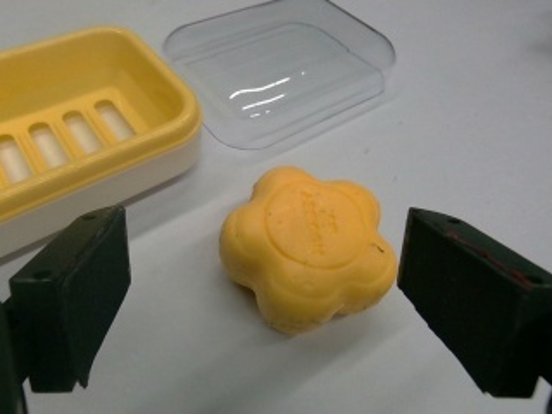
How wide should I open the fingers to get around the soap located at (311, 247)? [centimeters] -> 6.1 centimeters
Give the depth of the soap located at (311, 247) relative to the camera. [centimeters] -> 12.8 centimeters
